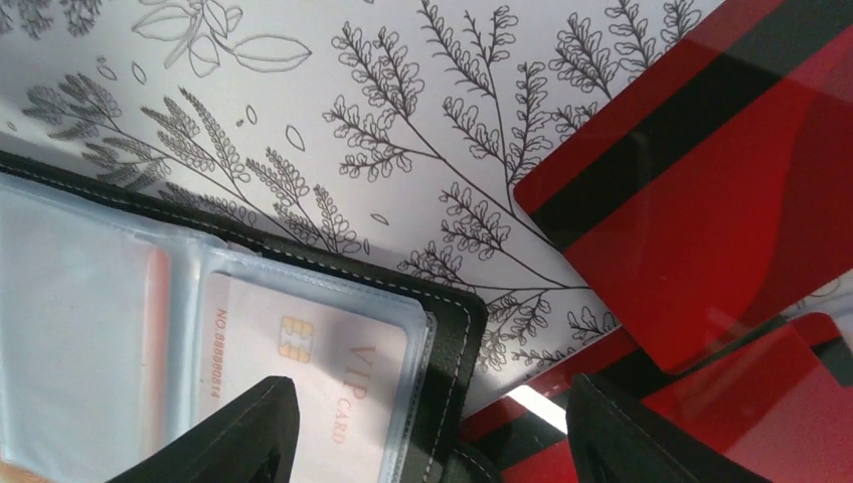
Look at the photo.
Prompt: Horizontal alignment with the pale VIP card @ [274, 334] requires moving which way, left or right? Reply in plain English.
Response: To grasp the pale VIP card @ [274, 334], the jaws have to slide left.

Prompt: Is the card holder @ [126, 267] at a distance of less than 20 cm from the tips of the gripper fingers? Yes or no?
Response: yes

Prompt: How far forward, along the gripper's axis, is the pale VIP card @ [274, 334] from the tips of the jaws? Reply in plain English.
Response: The axial distance from the jaws to the pale VIP card @ [274, 334] is 1.6 cm.

